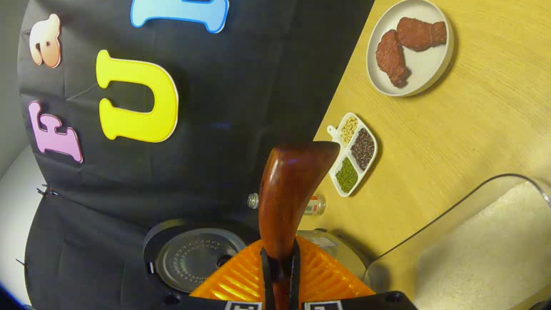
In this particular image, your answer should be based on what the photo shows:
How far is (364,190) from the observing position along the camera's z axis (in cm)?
44.0

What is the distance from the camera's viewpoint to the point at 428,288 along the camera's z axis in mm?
209

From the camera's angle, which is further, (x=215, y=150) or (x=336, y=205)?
(x=215, y=150)

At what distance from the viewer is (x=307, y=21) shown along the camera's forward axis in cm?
50.9

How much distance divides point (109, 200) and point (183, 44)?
2.845ft

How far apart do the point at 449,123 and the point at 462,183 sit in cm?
9.8

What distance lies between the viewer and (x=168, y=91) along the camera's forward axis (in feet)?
1.945

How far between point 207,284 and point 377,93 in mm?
470

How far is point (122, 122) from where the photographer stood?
647mm

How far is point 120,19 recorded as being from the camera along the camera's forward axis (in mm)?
441

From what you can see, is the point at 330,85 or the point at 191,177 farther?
the point at 191,177

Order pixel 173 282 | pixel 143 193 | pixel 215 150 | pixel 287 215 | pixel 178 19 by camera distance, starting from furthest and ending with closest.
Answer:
pixel 143 193
pixel 215 150
pixel 178 19
pixel 173 282
pixel 287 215

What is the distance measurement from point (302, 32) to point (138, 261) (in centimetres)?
120.7

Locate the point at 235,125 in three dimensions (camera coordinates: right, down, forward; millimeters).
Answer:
(-126, -103, 700)

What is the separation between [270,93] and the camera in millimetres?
643

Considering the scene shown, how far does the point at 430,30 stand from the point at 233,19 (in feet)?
1.553

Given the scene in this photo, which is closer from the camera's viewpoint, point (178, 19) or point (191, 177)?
point (178, 19)

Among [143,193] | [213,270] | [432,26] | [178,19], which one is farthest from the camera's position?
[143,193]

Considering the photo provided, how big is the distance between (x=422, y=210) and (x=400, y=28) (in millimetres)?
358

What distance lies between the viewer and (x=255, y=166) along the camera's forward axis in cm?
80.3

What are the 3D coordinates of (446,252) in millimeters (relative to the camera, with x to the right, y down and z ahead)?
(218, 149, 208)

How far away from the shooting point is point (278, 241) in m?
0.109

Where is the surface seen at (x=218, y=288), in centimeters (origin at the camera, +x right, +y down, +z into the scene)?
(-2.5, 6.8, 8.3)
